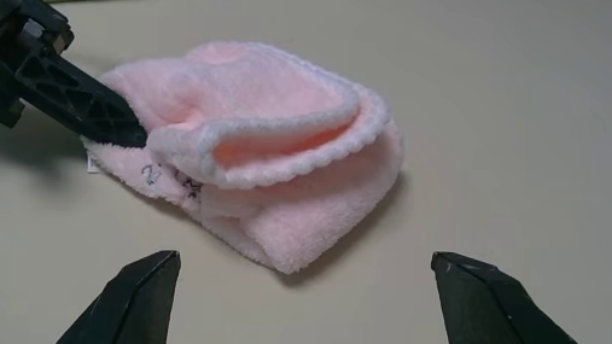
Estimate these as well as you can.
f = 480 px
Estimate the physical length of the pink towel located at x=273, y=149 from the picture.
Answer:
172mm.
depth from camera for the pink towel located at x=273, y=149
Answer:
236mm.
